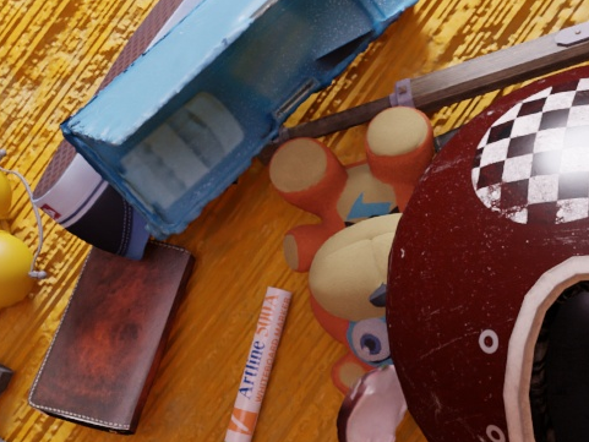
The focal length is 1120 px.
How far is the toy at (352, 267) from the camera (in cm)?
65.8
